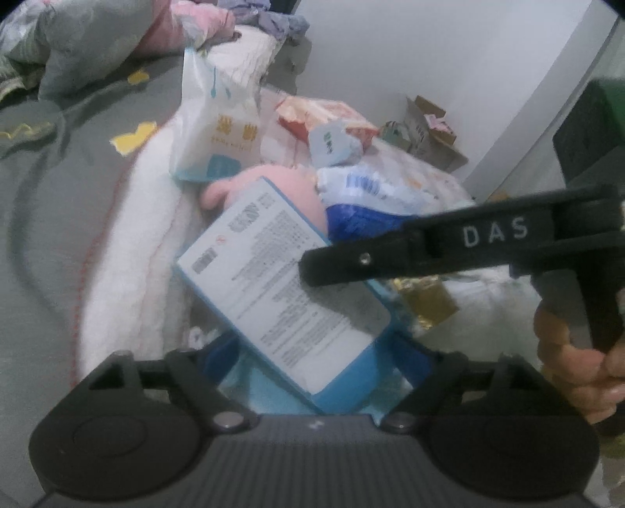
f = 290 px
(1) between the point at (x=133, y=161) and the point at (x=344, y=442) which is further from camera
Tell me briefly.
Solution: It would be the point at (x=133, y=161).
(2) Checking: how far is the point at (x=344, y=442) from the point at (x=472, y=156) (cm)? A rough figure will do. Tell me briefly.
Solution: Just about 192cm.
(3) Which one is less deep in the scene, the point at (x=441, y=368) or the point at (x=153, y=344)? Tell me briefly.
Solution: Looks like the point at (x=441, y=368).
(4) Distance from the point at (x=446, y=154) to the point at (x=441, y=368) (cm)? A rough figure will do. Tell me briefly.
Solution: ~187cm
